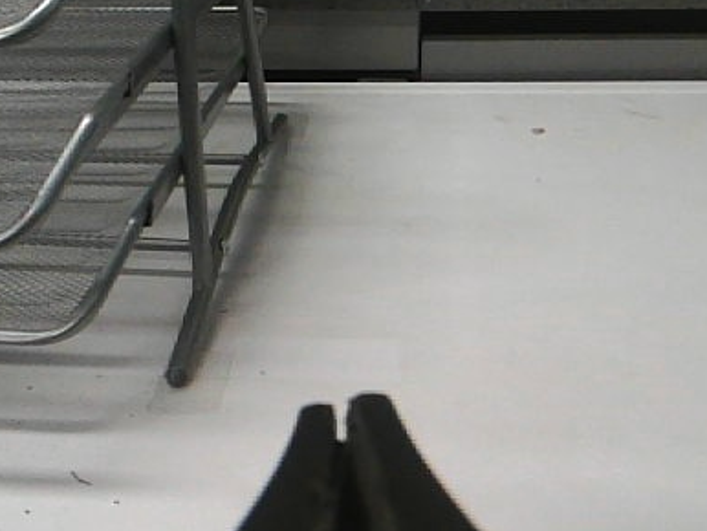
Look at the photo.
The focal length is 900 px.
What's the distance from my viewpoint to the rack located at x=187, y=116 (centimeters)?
About 40.7 cm

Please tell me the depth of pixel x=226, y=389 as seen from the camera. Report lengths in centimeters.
About 39.1 cm

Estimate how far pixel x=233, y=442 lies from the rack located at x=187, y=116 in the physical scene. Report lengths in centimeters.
About 14.8 cm

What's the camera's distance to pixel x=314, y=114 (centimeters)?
About 63.1 cm

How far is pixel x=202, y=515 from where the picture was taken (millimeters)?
About 334 mm

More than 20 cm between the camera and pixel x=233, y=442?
Yes

